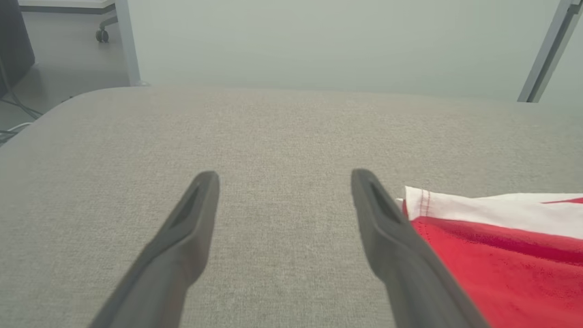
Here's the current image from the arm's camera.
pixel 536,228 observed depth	10.2 inches
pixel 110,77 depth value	65.5 inches
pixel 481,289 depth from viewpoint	8.8 inches
